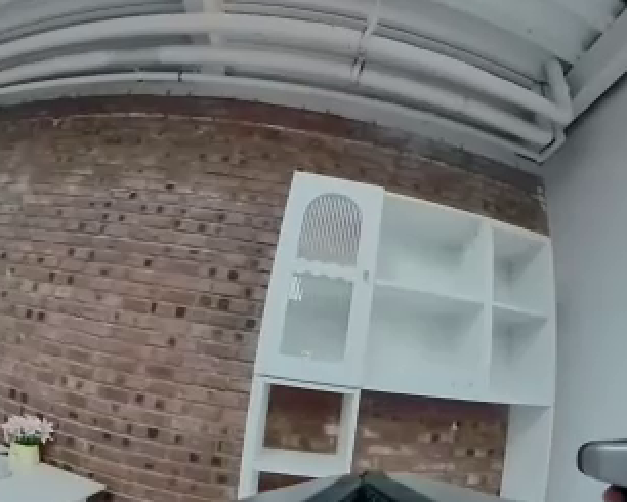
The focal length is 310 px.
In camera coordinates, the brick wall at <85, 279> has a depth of 1.15 m.
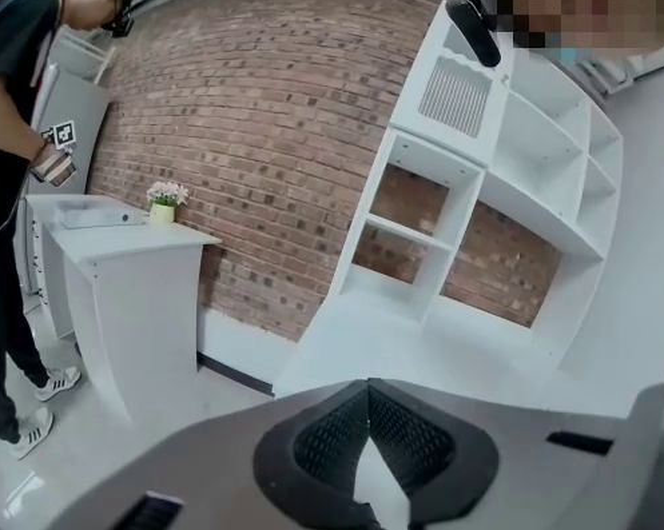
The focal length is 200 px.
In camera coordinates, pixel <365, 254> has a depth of 0.81 m.
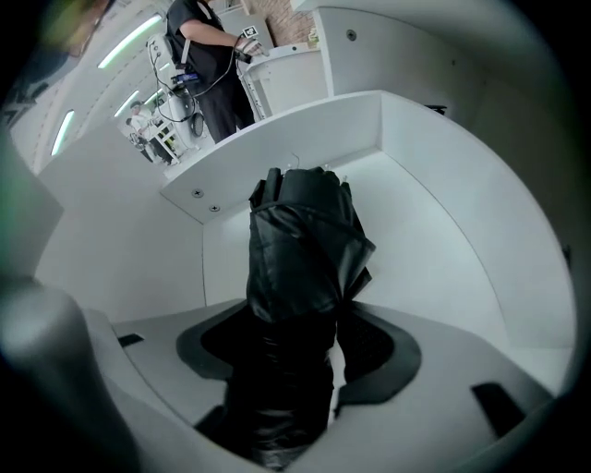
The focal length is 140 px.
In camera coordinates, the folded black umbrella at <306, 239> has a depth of 0.08 m.
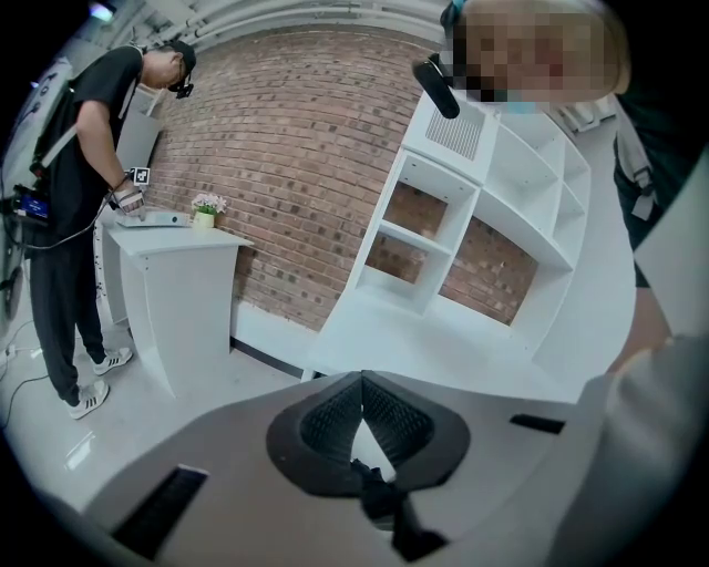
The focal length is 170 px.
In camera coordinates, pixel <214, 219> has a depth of 0.77 m.
